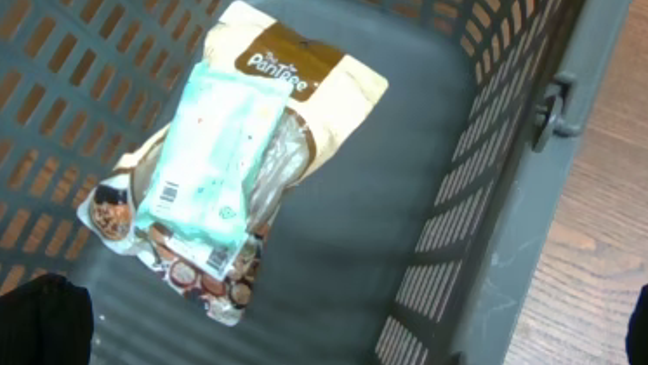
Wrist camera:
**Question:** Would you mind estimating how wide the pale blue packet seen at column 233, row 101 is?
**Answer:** About 7.4 cm.

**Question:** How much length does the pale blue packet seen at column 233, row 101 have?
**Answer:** Estimated 13.7 cm.

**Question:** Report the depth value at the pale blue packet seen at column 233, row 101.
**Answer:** Roughly 41.7 cm.

